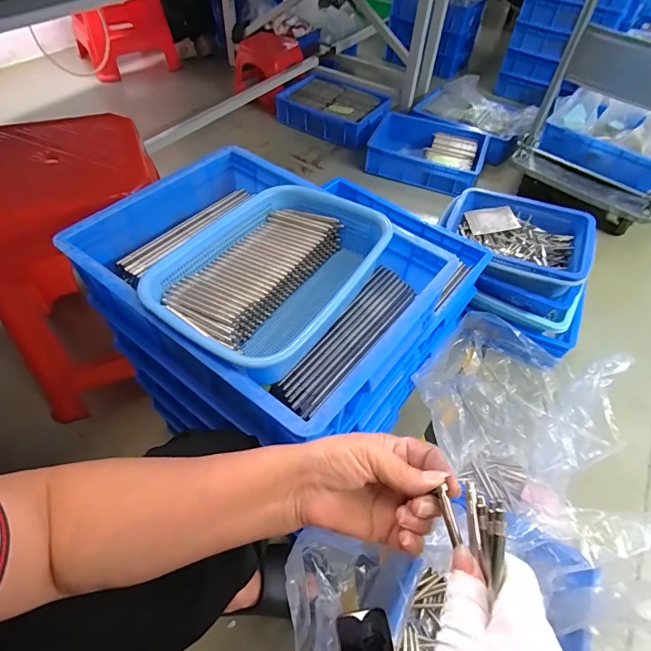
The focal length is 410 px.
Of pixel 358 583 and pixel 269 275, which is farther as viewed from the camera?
pixel 358 583

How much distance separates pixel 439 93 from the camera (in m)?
1.78

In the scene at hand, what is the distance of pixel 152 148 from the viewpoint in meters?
1.33

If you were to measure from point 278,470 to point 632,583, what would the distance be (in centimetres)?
55.0

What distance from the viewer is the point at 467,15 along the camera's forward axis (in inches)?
75.66

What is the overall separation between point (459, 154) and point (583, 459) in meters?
1.25

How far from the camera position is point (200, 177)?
615 mm

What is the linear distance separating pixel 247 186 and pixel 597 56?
3.509 feet

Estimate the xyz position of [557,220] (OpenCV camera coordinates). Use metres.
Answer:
(0.555, -0.250, 0.987)

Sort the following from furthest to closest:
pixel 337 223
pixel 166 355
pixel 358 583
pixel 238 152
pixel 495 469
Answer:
pixel 495 469 → pixel 358 583 → pixel 238 152 → pixel 337 223 → pixel 166 355

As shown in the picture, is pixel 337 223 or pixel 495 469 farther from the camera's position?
pixel 495 469

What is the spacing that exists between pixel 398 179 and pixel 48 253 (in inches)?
46.87

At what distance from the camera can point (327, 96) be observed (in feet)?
5.71

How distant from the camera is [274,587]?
2.110 ft

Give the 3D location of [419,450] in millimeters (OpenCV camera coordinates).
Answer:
(75, 100, 328)

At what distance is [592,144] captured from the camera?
4.169ft

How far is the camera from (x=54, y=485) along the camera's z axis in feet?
1.02

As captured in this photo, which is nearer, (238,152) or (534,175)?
(238,152)

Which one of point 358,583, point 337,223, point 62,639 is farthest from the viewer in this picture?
point 358,583

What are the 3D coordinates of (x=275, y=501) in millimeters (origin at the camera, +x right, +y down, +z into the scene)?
(-38, 131, 307)

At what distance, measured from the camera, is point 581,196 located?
4.295 ft

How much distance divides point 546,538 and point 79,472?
20.53 inches

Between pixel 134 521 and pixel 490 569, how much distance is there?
0.811ft
